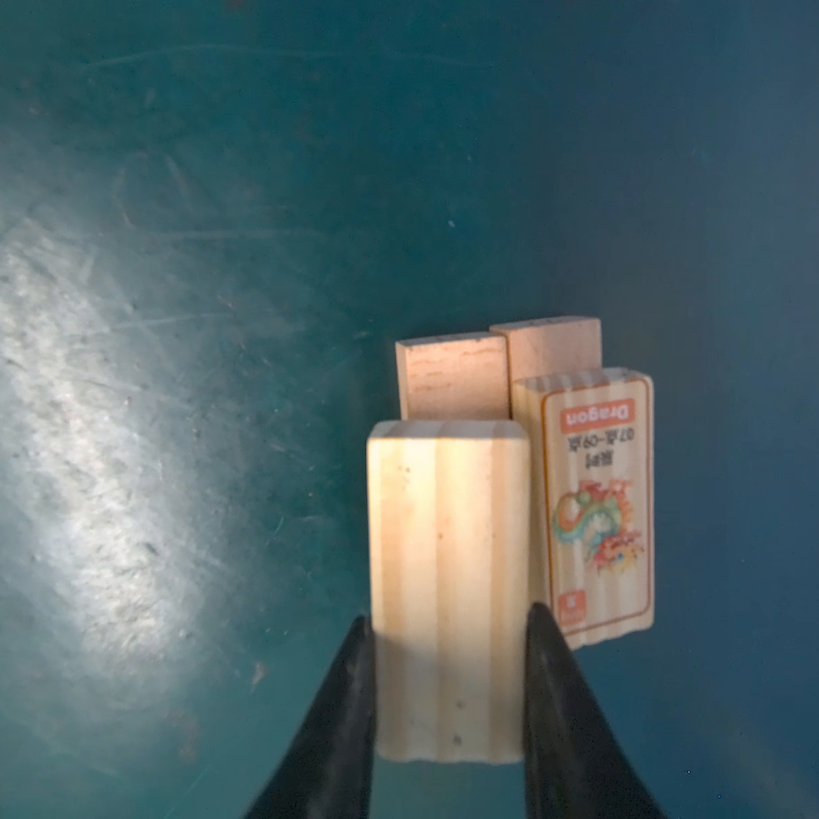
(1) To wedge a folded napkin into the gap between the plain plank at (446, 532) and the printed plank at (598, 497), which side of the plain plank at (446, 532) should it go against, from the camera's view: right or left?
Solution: right
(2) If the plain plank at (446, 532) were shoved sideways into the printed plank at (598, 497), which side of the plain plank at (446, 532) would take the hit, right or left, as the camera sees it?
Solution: right
